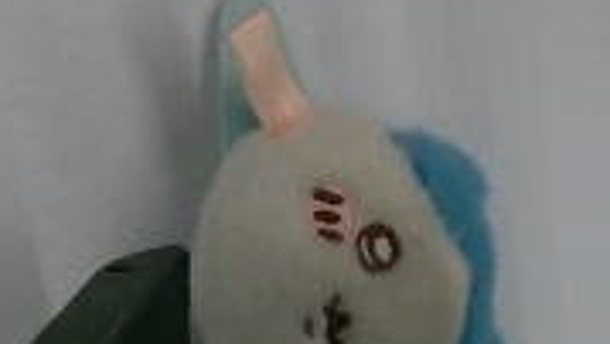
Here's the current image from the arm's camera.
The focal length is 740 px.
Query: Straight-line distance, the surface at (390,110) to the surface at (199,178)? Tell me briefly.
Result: Around 4.3cm, point to point.
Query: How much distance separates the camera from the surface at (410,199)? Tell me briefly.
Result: That's 11.7cm.
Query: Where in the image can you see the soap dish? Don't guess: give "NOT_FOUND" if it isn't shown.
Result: NOT_FOUND
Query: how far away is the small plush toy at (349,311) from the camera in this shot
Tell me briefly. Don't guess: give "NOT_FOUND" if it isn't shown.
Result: It's roughly 11.1cm from the lens.
